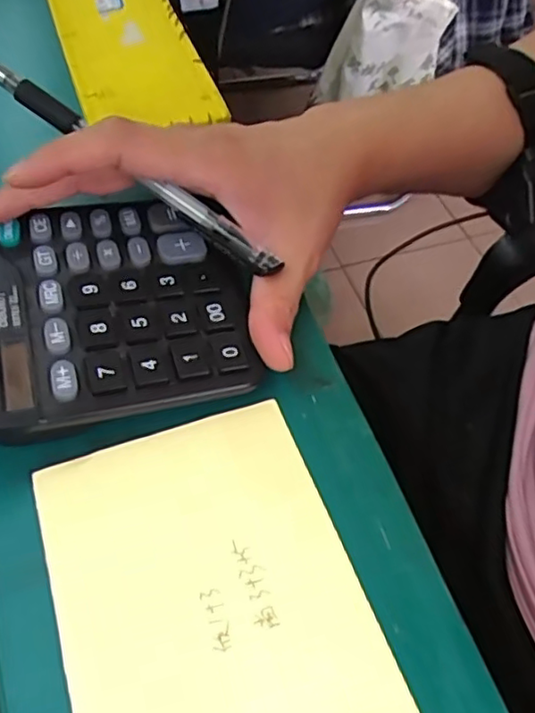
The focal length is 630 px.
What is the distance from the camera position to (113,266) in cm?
27.8

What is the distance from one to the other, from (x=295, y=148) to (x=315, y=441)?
132 millimetres

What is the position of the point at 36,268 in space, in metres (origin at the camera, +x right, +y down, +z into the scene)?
(-0.102, -0.039, 0.269)

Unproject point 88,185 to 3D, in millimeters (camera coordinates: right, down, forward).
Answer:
(-80, -77, 273)

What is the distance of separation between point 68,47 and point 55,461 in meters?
0.288

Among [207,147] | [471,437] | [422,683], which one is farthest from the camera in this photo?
[471,437]

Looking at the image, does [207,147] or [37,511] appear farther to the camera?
[207,147]

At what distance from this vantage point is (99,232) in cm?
29.0

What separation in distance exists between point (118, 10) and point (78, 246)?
0.776 feet

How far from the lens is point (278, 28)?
103.5cm

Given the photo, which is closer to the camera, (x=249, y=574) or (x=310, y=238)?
(x=249, y=574)

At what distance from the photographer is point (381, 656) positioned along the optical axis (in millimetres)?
217

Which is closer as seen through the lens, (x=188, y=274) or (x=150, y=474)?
(x=150, y=474)

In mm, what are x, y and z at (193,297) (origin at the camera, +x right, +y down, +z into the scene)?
(-33, -26, 276)

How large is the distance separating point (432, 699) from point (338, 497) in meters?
0.070

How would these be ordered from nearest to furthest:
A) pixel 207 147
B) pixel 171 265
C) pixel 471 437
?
pixel 207 147 < pixel 171 265 < pixel 471 437

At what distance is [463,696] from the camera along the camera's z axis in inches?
8.35

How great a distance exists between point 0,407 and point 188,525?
0.082 m

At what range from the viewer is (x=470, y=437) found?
0.440 m

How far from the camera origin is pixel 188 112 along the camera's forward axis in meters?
0.360

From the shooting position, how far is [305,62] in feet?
3.600

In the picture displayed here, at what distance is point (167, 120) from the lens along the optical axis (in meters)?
0.355

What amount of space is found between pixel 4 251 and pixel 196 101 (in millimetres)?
157
